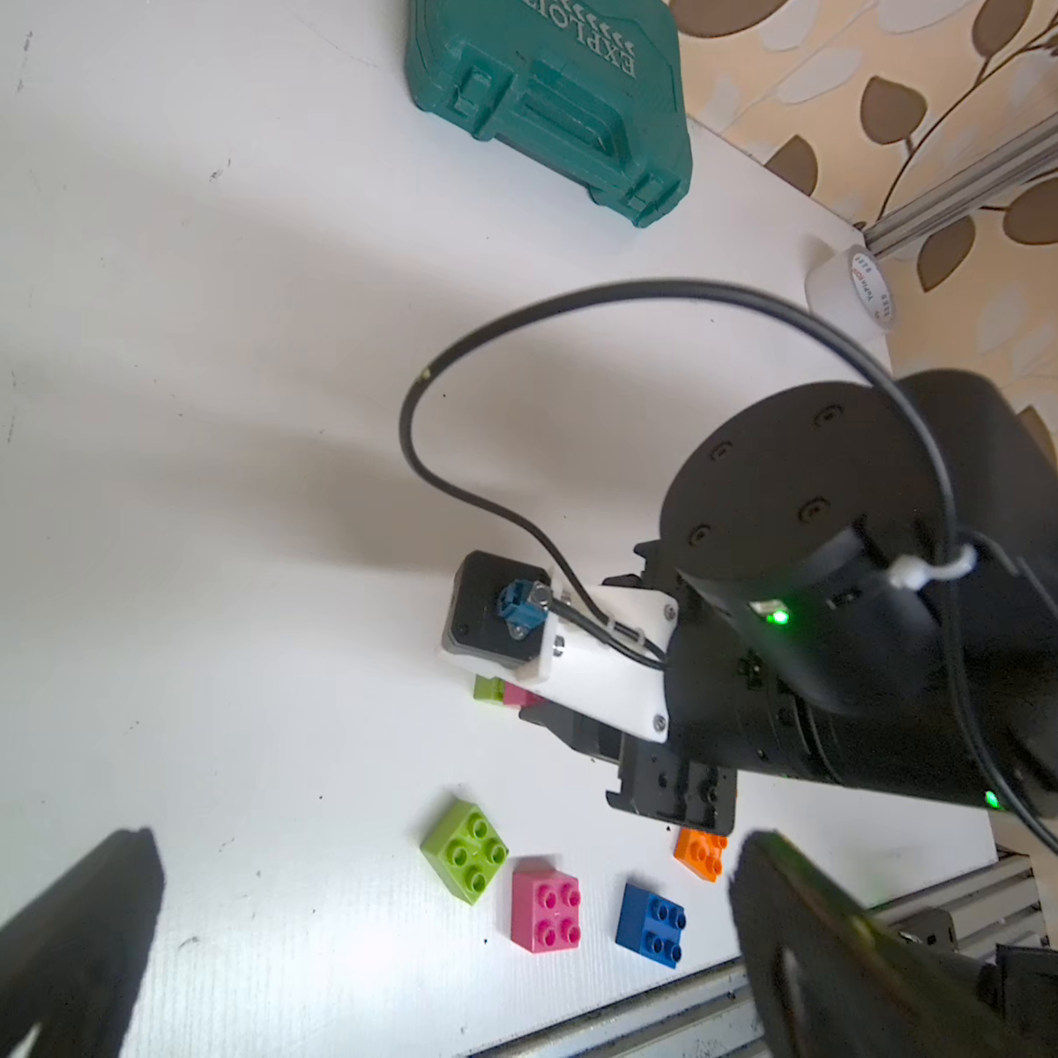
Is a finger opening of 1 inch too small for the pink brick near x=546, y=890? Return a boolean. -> True
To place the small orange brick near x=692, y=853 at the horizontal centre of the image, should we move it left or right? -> Left
